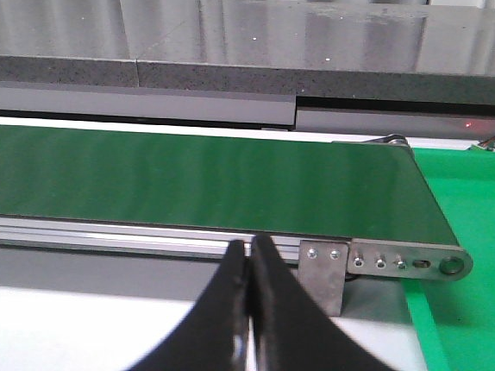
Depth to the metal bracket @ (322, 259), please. 300 mm
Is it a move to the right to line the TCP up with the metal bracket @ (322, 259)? yep
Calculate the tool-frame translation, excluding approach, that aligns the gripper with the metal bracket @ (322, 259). 50 mm to the right, then 104 mm down
